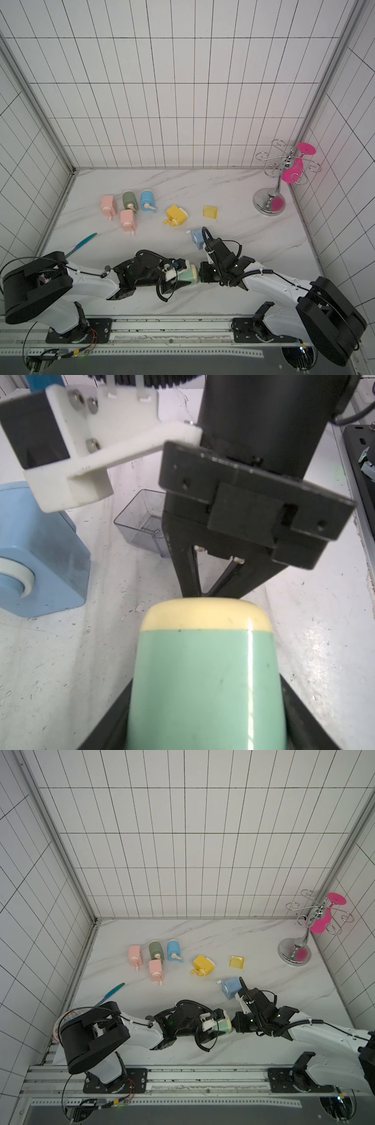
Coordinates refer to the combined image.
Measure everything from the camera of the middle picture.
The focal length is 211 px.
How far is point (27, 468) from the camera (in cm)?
9.4
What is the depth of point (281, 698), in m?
0.072
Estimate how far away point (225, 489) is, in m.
0.067
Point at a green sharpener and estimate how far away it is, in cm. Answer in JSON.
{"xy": [206, 683], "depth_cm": 6.4}
